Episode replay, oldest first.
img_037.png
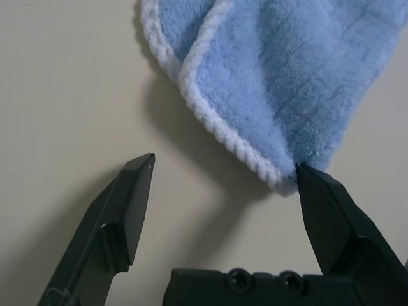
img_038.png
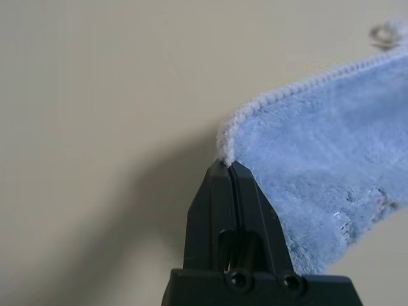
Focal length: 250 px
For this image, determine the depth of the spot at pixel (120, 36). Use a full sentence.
By my estimate, the spot at pixel (120, 36) is 18.4 centimetres from the camera.
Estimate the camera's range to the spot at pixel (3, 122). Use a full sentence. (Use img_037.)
The spot at pixel (3, 122) appears at a camera distance of 11.2 centimetres.
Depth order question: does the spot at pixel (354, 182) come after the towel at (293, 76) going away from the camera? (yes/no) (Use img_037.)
Yes
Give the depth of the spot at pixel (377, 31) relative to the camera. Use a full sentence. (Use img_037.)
The camera is separated from the spot at pixel (377, 31) by 14.2 centimetres.
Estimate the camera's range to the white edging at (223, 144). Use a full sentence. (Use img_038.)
Looking through the camera, the white edging at (223, 144) is about 12.5 centimetres away.
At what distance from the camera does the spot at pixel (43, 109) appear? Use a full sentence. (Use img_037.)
The spot at pixel (43, 109) is at a depth of 11.8 centimetres.
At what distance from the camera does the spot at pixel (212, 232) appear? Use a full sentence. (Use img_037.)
Measured from the camera, the spot at pixel (212, 232) is 14.6 centimetres away.
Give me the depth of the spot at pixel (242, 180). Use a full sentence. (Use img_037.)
In camera coordinates, the spot at pixel (242, 180) has a depth of 15.0 centimetres.
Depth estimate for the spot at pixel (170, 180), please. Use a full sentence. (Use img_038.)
The camera sees the spot at pixel (170, 180) at a depth of 17.4 centimetres.
